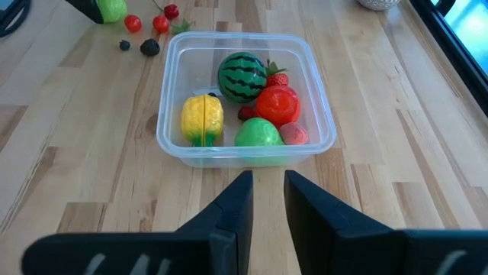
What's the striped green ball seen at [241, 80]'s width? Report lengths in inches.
Maybe 2.3 in.
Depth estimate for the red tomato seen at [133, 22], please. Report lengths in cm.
Roughly 38.4 cm.
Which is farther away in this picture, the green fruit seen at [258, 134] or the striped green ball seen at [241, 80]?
The striped green ball is deeper.
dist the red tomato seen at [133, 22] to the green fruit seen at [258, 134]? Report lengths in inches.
Around 11.4 in.
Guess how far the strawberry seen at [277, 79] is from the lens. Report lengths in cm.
Depth: 32.2 cm.
